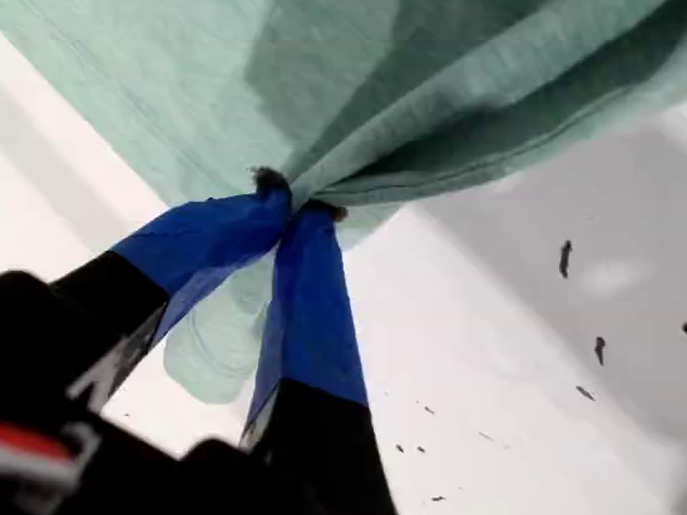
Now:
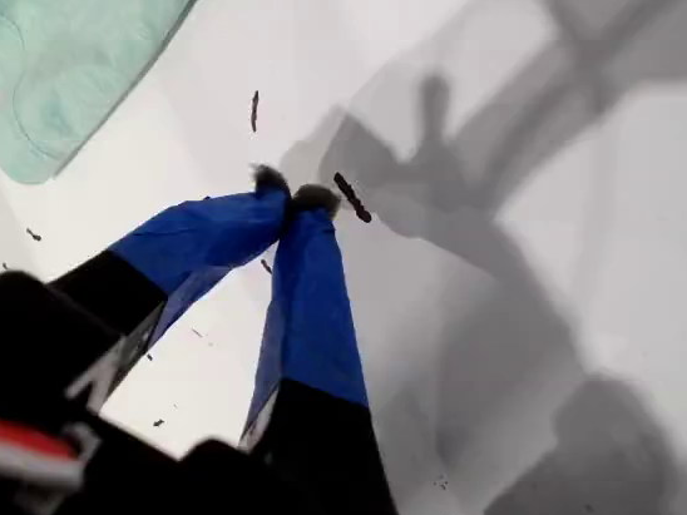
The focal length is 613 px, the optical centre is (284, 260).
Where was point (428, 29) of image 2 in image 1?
out of view
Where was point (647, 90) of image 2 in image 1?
out of view
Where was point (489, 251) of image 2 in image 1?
out of view
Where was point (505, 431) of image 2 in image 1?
out of view
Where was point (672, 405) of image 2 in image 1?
out of view
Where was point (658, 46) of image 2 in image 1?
out of view
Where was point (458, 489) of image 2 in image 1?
out of view
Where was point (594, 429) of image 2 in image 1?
out of view
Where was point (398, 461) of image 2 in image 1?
out of view
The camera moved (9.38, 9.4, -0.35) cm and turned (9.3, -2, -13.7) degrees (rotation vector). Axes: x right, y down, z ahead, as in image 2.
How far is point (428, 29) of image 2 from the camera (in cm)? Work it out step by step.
Same point in image 1: out of view, so can't triangulate
Depth ≈ 14.2 cm
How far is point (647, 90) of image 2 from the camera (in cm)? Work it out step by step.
Same point in image 1: out of view, so can't triangulate
Depth ≈ 11.9 cm
